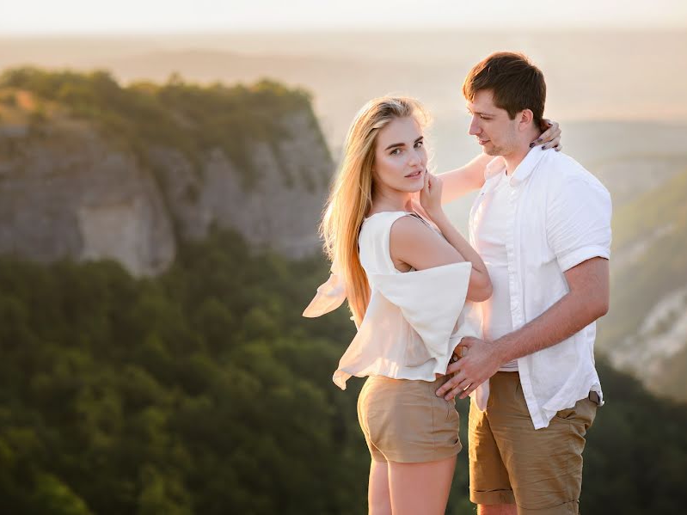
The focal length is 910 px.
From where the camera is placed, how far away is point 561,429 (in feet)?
13.2

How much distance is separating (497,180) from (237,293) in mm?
35902

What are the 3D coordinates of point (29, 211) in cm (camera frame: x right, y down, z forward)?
(-978, -142, 2852)

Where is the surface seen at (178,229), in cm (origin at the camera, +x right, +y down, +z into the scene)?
(-677, -116, 3745)

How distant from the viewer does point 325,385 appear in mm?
36921

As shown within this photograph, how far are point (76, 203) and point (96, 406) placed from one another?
6.61 meters

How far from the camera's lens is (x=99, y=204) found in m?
30.9

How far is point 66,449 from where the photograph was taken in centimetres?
2828

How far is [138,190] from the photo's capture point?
32987 mm

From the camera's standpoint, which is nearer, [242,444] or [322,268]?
[242,444]

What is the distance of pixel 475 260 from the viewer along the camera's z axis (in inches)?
156

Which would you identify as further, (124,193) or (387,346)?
(124,193)

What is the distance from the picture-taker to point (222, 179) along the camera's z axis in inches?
1542

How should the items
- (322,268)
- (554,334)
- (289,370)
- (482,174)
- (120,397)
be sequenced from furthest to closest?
(322,268), (289,370), (120,397), (482,174), (554,334)

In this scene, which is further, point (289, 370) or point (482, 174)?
point (289, 370)

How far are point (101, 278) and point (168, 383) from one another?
5.51 metres

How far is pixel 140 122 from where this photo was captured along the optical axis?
1451 inches

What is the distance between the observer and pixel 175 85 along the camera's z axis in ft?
139

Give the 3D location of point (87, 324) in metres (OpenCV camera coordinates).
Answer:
(-8.77, 2.29, 31.27)

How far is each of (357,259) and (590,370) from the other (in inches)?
46.3

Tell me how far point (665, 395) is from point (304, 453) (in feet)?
117

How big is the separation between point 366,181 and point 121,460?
27.0 meters

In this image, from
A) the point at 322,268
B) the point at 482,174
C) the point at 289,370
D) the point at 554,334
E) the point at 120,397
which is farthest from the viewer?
the point at 322,268
